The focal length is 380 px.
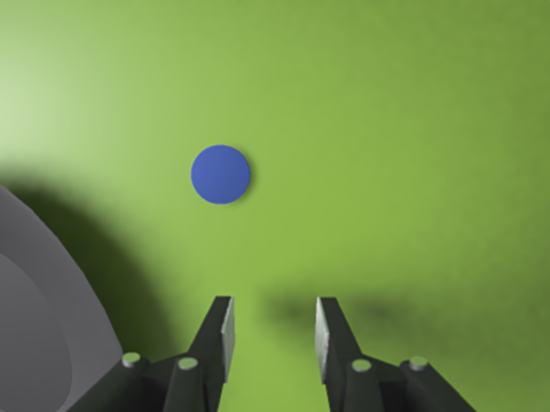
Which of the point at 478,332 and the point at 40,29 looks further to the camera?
the point at 478,332

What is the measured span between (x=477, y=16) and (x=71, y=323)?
8.92 inches

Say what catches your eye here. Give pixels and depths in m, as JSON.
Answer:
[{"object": "coin", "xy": [220, 174], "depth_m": 0.145}]

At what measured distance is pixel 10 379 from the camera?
15.9cm

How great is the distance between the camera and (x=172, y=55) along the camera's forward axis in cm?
14.0

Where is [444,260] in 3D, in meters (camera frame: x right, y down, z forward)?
(0.073, 0.024, 0.153)

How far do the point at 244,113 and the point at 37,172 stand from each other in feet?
0.32

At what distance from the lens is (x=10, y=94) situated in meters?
0.14

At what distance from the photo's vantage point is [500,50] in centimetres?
13.9

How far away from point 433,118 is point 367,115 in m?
0.03

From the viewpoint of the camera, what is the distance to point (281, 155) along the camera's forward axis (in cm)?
14.6

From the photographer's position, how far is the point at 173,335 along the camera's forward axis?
0.16 metres

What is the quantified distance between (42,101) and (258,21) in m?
0.10

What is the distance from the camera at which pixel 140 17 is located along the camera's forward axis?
0.14 meters

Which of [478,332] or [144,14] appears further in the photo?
[478,332]

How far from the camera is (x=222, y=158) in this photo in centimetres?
14.4

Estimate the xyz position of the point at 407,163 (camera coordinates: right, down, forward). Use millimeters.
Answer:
(54, -17, 147)
